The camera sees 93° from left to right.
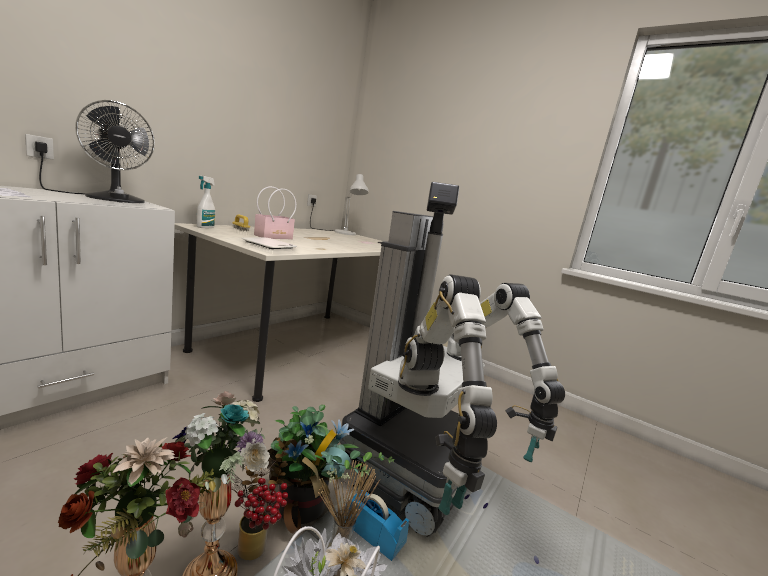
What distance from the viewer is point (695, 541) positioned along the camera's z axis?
53.85 inches

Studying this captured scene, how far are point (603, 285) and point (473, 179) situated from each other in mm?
1028

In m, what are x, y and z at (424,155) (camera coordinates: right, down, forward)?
(0.291, -0.952, 2.610)

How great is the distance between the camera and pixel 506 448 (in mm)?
1734

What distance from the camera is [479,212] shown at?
2.42 m

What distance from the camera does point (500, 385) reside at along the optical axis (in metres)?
2.38

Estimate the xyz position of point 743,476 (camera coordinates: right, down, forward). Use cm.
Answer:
(177.4, 93.0, 179.3)

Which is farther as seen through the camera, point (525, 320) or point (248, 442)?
point (525, 320)

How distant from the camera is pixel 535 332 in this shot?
108.3 centimetres

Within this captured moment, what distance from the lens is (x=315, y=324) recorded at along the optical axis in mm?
2903

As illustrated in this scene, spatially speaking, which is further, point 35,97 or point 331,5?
point 331,5

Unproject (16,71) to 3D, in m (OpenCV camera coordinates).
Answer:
(-1.403, -0.827, 1.387)

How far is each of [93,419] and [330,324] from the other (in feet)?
5.51

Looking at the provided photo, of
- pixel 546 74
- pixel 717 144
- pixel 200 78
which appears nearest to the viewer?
pixel 200 78

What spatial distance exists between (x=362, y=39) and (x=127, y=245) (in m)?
2.31

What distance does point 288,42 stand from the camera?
7.434ft

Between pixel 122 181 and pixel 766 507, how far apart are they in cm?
333.6

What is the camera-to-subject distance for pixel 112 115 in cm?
147.3

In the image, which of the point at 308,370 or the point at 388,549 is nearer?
the point at 388,549

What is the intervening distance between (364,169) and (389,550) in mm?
2533

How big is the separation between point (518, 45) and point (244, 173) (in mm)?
1838

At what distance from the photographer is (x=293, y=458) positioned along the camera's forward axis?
1.08 m

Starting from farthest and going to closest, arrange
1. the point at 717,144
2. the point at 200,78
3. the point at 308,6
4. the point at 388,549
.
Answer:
the point at 717,144 → the point at 308,6 → the point at 200,78 → the point at 388,549
